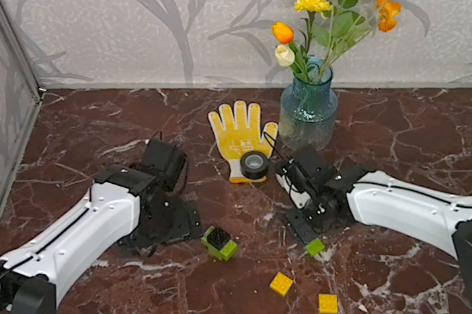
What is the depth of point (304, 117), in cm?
102.7
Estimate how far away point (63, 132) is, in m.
1.15
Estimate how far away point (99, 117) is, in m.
1.18
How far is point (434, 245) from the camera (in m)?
0.58
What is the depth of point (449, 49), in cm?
120.9
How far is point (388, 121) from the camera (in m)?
1.17
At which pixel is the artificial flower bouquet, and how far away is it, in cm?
(329, 32), 96.8 cm
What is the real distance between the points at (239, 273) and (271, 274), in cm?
6.2
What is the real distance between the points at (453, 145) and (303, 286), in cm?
49.2
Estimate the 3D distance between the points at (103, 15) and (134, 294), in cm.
60.8
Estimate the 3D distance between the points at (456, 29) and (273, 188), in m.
0.57
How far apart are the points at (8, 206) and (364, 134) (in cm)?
79.3
